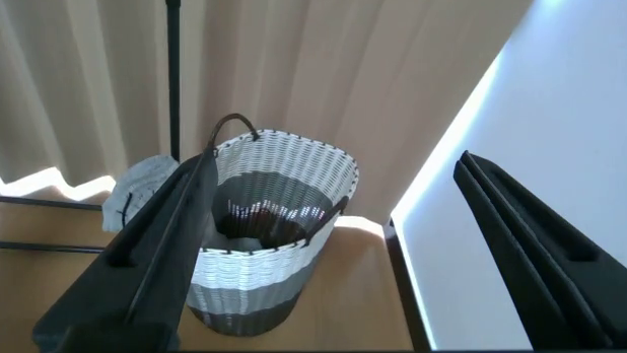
[INFO] point (388, 302) z-depth: 1.079 m
[INFO] point (324, 284) depth value: 1.059 m
[INFO] Distance (point (388, 302), point (308, 103)): 0.694 m
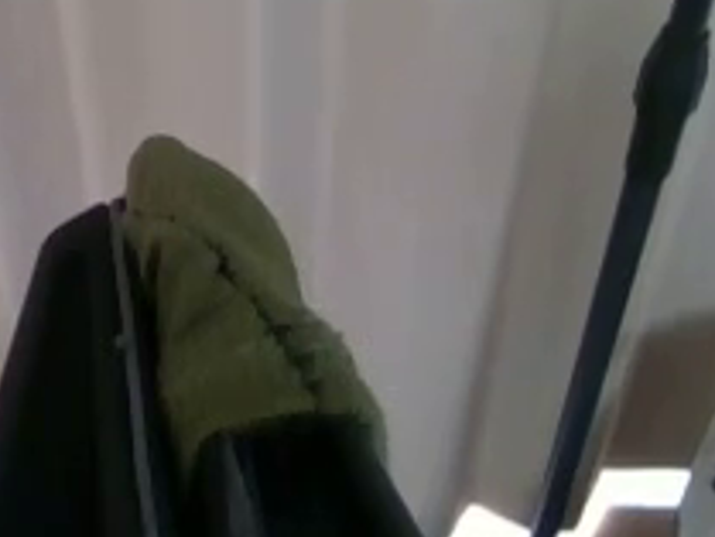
[INFO] point (271, 73) z-depth: 0.792 m
[INFO] point (531, 330) depth value: 1.134 m
[INFO] Distance (point (271, 73), point (484, 453)): 0.599 m
